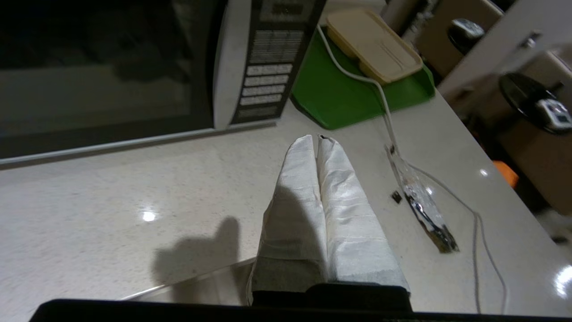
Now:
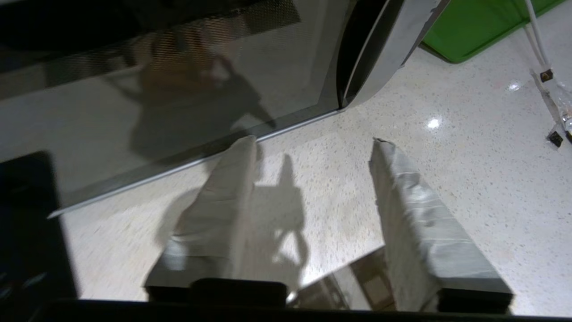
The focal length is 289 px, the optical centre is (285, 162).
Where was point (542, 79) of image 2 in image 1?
[391, 153]
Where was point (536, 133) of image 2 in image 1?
[383, 191]
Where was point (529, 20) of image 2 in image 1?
[385, 111]
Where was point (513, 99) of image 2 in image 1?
[369, 163]
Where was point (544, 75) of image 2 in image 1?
[391, 150]
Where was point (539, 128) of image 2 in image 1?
[385, 187]
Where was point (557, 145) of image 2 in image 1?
[397, 202]
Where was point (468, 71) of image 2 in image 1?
[337, 136]
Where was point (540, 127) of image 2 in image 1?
[386, 187]
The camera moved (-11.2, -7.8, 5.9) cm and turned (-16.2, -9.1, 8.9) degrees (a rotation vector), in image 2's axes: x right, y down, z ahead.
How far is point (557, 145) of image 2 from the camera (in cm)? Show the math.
Match in image 1: (397, 202)
Lens distortion: too large to triangulate
Depth by eye ≈ 39.6 cm
